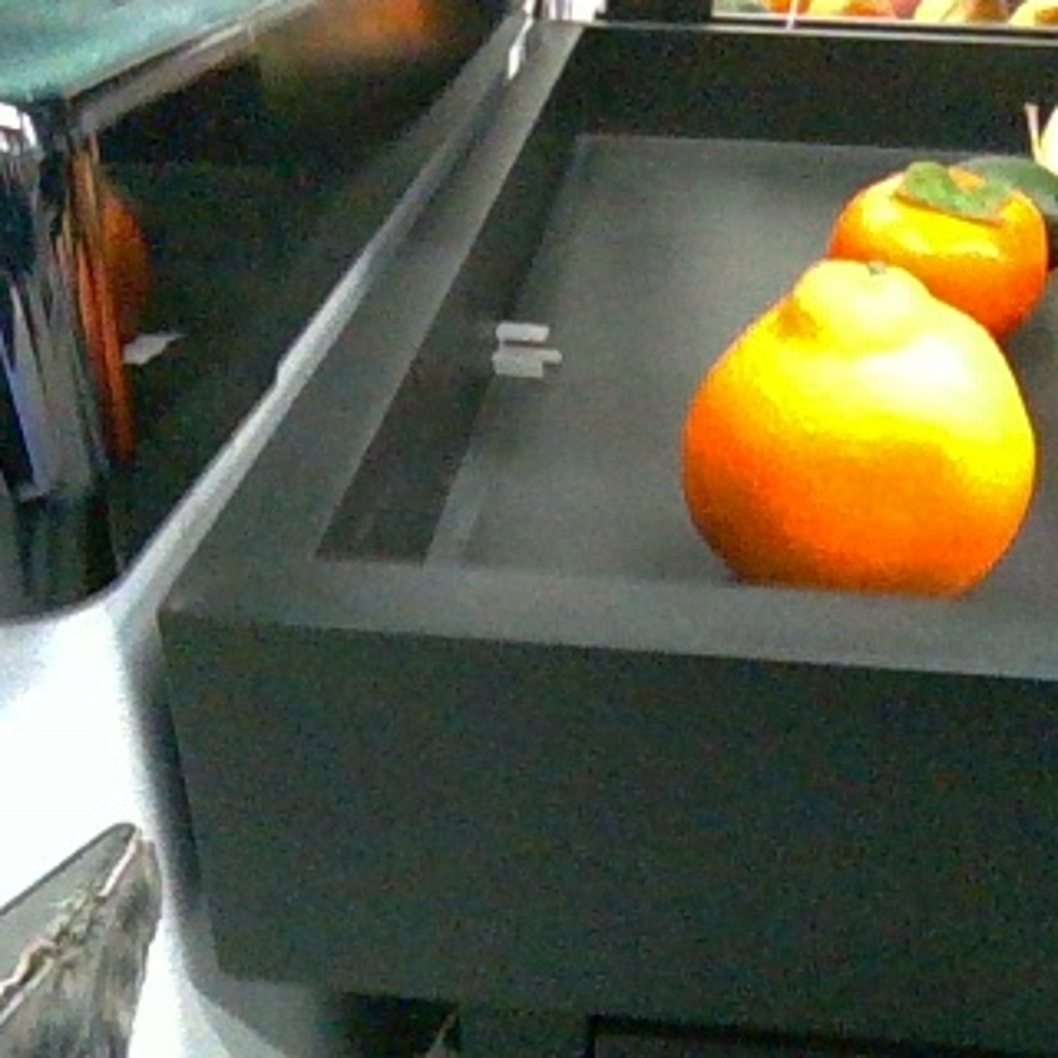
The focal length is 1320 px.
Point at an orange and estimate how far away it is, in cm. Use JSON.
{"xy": [854, 438], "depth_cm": 30.3}
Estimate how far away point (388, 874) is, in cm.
23.9
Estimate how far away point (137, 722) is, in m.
0.221
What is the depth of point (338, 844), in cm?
23.7
